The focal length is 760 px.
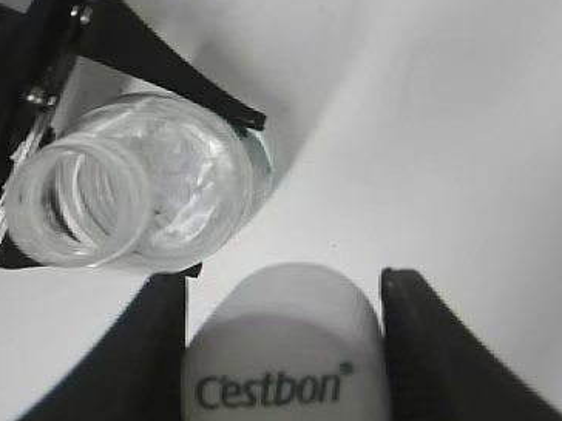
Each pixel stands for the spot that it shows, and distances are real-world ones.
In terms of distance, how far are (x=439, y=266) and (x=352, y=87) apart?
0.09 m

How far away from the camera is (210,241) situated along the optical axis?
9.40 inches

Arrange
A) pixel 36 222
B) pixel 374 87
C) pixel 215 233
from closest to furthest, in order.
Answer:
1. pixel 36 222
2. pixel 215 233
3. pixel 374 87

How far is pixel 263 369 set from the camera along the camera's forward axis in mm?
103

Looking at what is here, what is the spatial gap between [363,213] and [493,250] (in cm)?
5.9

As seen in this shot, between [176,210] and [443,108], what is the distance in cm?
15.7

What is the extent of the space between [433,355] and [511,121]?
252 mm

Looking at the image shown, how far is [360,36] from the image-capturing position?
32.7 cm

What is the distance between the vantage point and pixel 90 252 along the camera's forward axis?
16.8cm

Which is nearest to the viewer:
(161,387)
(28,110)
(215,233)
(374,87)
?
(161,387)

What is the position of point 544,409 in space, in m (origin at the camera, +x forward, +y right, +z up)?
(0.081, 0.028, -0.021)

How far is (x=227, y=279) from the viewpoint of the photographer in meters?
0.35

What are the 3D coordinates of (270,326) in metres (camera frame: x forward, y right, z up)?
(0.103, -0.001, -0.016)

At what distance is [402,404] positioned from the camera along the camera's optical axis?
10.1 centimetres

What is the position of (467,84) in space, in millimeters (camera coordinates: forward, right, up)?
(324, 80, 55)

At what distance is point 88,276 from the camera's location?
0.35 metres

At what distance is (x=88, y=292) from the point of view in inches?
13.93

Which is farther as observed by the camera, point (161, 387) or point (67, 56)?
point (67, 56)

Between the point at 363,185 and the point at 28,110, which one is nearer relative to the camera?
the point at 28,110

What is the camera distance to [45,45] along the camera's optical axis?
0.854 ft

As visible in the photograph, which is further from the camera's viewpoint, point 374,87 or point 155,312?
point 374,87

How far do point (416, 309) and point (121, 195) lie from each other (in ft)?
0.29

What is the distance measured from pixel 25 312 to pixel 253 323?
28.1 centimetres
